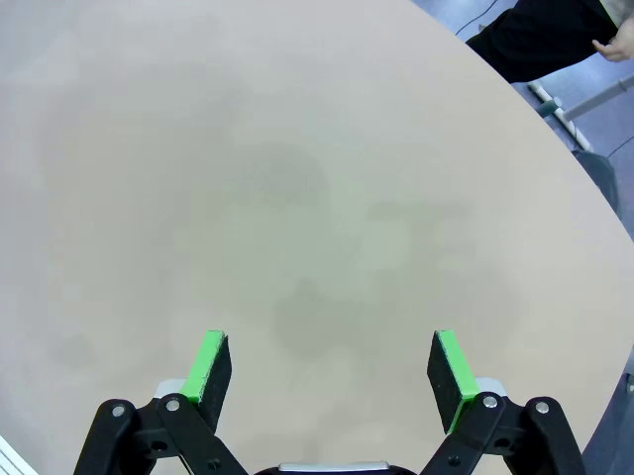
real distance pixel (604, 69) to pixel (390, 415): 272cm
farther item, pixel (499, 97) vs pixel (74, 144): Pixel (499, 97)
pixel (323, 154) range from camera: 28cm
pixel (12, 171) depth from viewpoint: 23cm
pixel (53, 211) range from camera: 23cm
